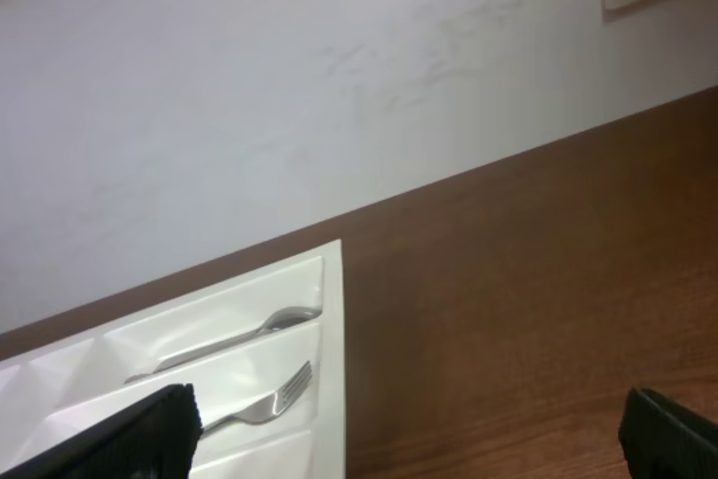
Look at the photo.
Looking down the gripper's axis, the fingertips are behind the fork at 274,404 by 19.2 centimeters.
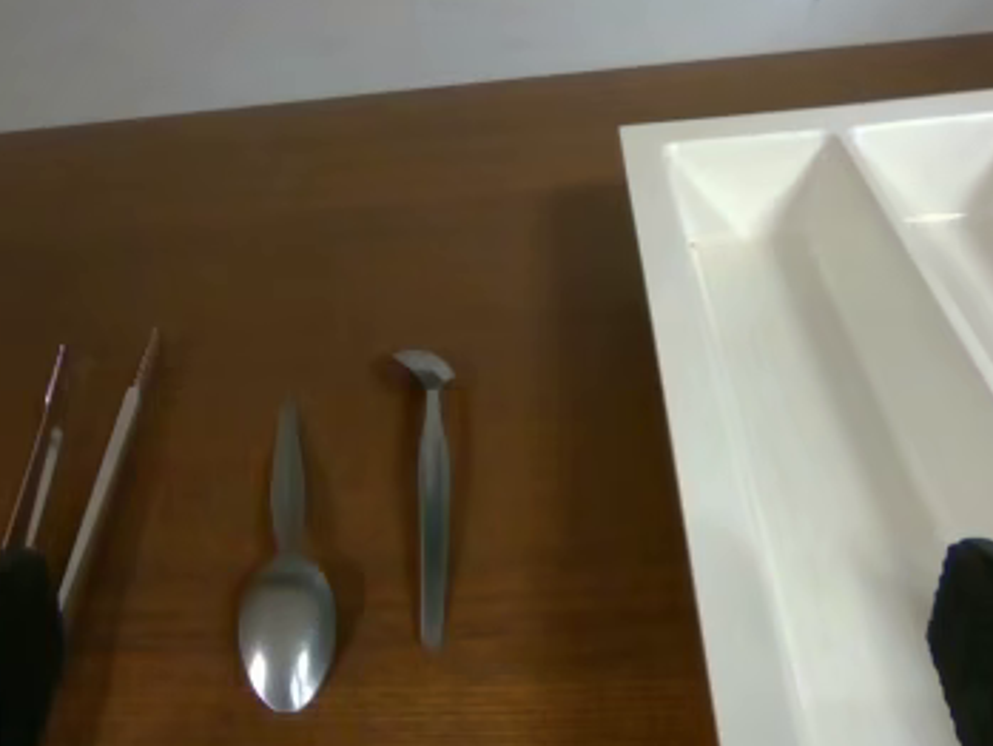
Looking down the gripper's axis, the fingertips are behind the shiny spoon-like utensil at 422,363 by 24.8 centimeters.
